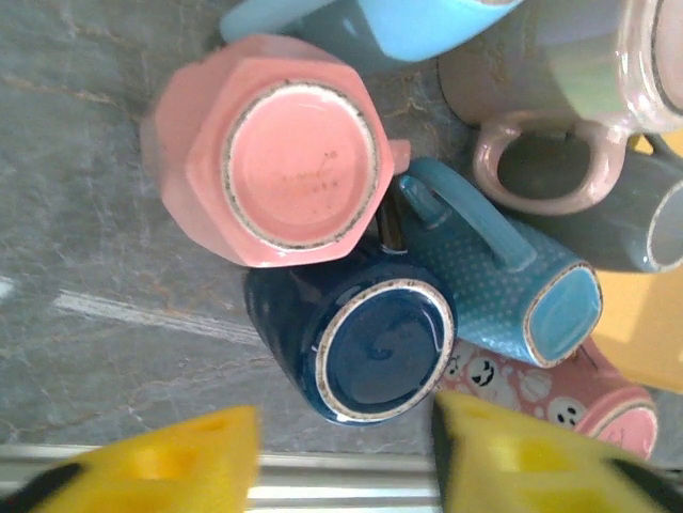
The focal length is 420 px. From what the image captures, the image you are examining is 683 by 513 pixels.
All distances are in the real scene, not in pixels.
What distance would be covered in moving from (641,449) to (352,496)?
0.201m

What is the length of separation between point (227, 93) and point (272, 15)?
7.9cm

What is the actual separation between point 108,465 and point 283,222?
0.237ft

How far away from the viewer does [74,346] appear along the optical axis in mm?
212

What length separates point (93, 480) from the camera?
61 millimetres

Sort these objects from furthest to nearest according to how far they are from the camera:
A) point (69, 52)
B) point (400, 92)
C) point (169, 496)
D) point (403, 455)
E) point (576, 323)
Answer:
point (403, 455) → point (400, 92) → point (576, 323) → point (69, 52) → point (169, 496)

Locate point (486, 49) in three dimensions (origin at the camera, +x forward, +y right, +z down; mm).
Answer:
(213, 76, -106)

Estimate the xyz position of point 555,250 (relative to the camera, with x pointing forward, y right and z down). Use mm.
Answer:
(200, 105, -3)

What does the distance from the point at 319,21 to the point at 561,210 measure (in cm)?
14.5

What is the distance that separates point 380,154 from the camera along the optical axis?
0.414 feet

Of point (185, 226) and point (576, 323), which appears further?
point (576, 323)

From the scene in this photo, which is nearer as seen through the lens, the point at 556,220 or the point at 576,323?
the point at 576,323

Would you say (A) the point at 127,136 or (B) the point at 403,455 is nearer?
(A) the point at 127,136

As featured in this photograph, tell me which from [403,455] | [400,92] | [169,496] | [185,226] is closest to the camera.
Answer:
[169,496]

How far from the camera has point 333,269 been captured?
0.180m

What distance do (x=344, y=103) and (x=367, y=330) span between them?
0.098 m

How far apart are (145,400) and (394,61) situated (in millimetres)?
219

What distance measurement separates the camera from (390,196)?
19.8cm

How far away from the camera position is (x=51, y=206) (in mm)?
190

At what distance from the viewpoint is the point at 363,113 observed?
120mm

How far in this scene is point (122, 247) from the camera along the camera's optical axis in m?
0.207

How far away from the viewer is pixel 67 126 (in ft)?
0.603

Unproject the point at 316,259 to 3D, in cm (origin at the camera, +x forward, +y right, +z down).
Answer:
(13.0, -0.6, 0.1)
